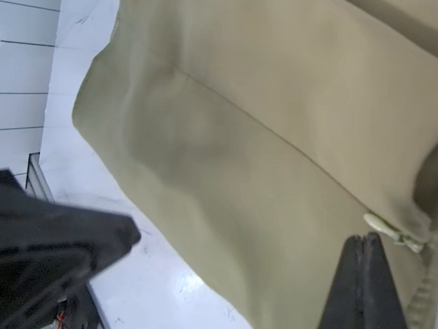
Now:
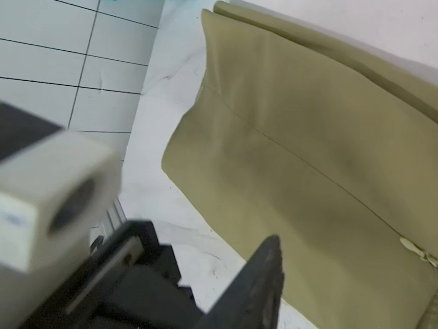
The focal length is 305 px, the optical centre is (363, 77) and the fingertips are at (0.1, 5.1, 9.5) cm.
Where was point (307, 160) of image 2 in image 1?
[243, 104]
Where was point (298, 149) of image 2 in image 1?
[231, 89]
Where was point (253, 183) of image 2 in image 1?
[176, 139]
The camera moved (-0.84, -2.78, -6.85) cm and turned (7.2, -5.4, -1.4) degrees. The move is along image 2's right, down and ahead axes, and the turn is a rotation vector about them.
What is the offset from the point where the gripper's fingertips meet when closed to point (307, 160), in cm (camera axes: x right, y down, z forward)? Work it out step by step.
In image 1: (243, 104)
Lens distortion: small
Corrected for the turn = (243, 104) rotated by (-7.2, 5.4, 1.4) degrees = (272, 139)
Disparity in x = 272 - 307 = -35 px
Pixels from centre = 272 - 363 = -91 px
Depth = (focal length * move right - pixels from centre * move ahead) / disparity = (305 * (-0.84) - (-91) * (-6.85)) / (-35) = (-256.2 - 623.35) / (-35) = -879.55 / (-35) = 25.1 cm
Right of the camera: about -4.6 cm
Down from the camera: about 6.4 cm
Offset = (right, down, depth) - fingertips = (-4.6, 6.4, 25.1) - (0.1, 5.1, 9.5) = (-4.7, 1.3, 15.6) cm
If I closed now, would that point be between the fingertips? no
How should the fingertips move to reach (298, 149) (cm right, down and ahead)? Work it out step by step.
In image 1: (231, 89)
Lens distortion: small
Corrected for the turn = (231, 89) rotated by (-7.2, 5.4, 1.4) degrees = (262, 124)
Disparity in x = 262 - 298 = -36 px
Pixels from centre = 262 - 363 = -101 px
Depth = (focal length * move right - pixels from centre * move ahead) / disparity = (305 * (-0.84) - (-101) * (-6.85)) / (-36) = (-256.2 - 691.85) / (-36) = -948.05 / (-36) = 26.3 cm
Right of the camera: about -5.6 cm
Down from the camera: about 5.8 cm
Offset = (right, down, depth) - fingertips = (-5.6, 5.8, 26.3) - (0.1, 5.1, 9.5) = (-5.7, 0.7, 16.8) cm
If I closed now, would that point be between the fingertips? no
